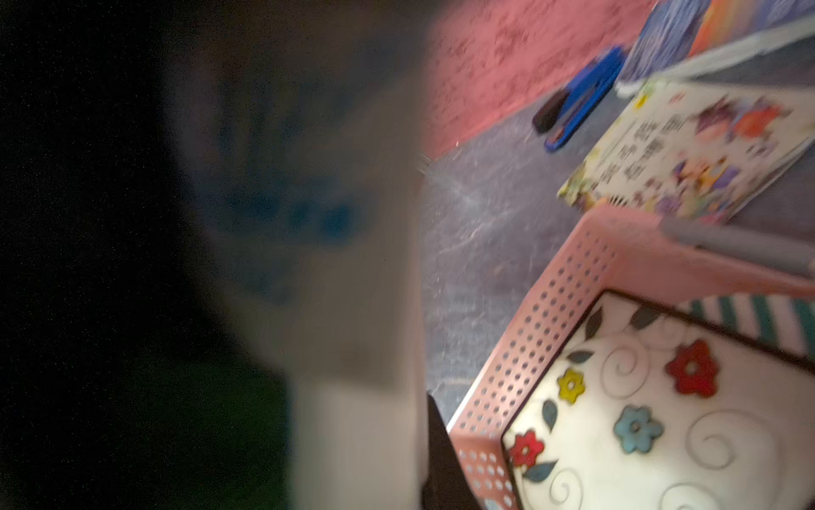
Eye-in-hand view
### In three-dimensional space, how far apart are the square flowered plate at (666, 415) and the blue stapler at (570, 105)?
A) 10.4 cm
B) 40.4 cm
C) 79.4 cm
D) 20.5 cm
B) 40.4 cm

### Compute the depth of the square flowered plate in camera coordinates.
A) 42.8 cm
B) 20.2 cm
B) 20.2 cm

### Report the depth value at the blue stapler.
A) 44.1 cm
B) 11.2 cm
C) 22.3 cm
A) 44.1 cm

